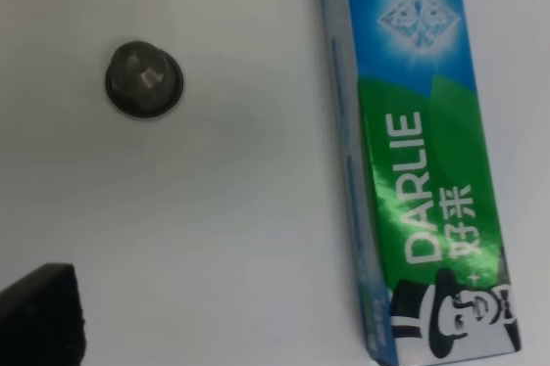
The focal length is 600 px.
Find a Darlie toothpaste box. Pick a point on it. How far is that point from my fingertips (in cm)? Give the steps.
Where the fingertips would meet: pixel (327, 309), depth: about 12.0 cm
Darlie toothpaste box: pixel (433, 277), depth: about 24.7 cm
Ahead = object depth - fingertip depth = 24.7 - 12.0 = 12.7 cm
Right of the fingertips: about 4.6 cm
Down from the fingertips: about 1.8 cm
Distance = sqrt(ahead^2 + right^2 + down^2) = sqrt(12.7^2 + 4.6^2 + 1.8^2) = 13.6 cm
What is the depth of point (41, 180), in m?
0.266
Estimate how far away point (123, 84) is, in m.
0.261
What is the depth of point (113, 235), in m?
0.267
